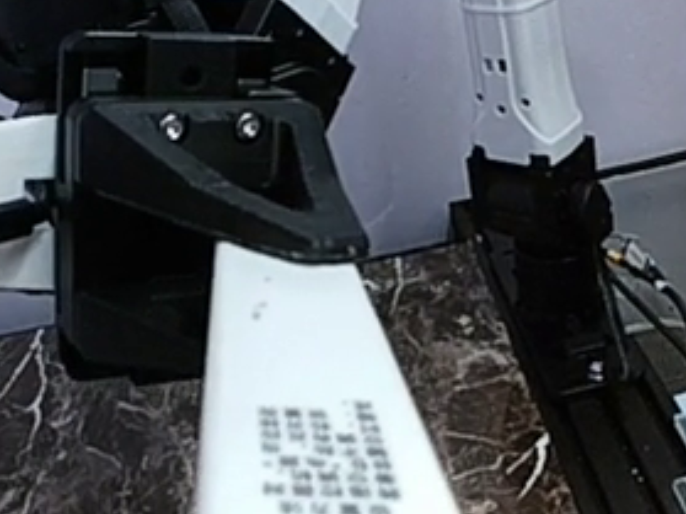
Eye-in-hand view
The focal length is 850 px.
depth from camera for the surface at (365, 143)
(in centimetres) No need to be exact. 80 centimetres
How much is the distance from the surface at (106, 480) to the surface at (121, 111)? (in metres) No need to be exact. 0.43 metres
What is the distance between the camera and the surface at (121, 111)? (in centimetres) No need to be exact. 20 centimetres
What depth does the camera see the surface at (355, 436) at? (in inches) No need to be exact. 4 inches
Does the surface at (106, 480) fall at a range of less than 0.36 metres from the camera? no
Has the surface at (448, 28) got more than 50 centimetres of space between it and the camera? yes
